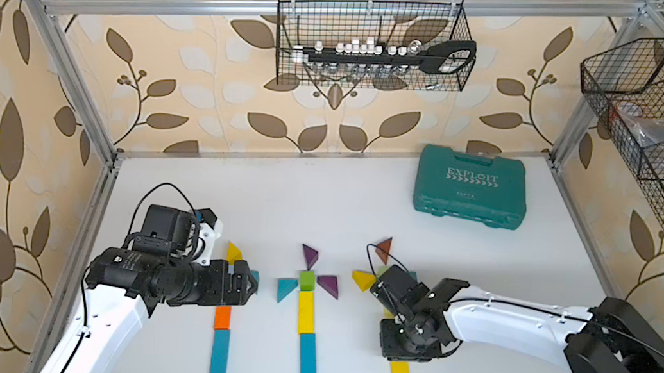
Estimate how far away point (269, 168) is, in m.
1.221
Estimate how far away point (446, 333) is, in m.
0.644
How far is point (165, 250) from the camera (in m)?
0.596
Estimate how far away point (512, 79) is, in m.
1.091
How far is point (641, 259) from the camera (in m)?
0.974
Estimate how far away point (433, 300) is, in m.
0.659
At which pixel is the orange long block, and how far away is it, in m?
(223, 316), 0.949 m
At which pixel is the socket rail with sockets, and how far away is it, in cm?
(445, 56), 83.7 cm
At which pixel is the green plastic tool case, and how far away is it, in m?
(448, 183), 1.109 m
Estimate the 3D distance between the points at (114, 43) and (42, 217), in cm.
40.2
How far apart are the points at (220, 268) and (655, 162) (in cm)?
68.6
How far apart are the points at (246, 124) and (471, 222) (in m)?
0.590
